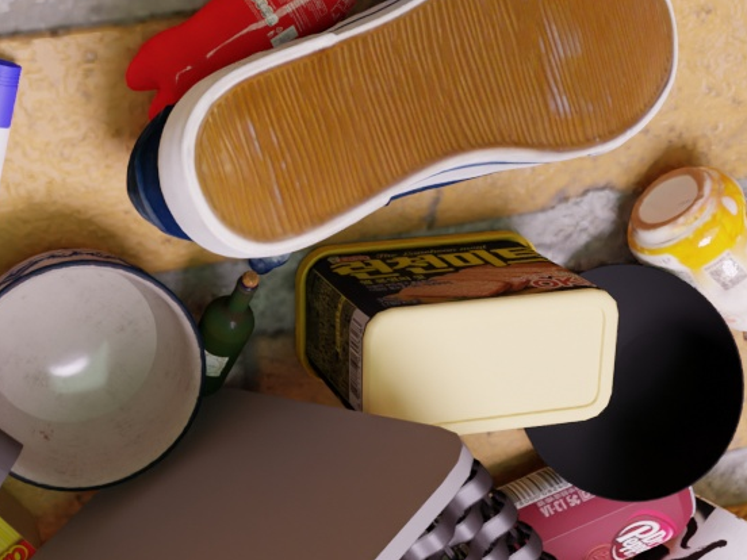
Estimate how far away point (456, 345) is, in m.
0.575
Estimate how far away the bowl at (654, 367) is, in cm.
66.4
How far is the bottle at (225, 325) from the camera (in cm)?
59.4
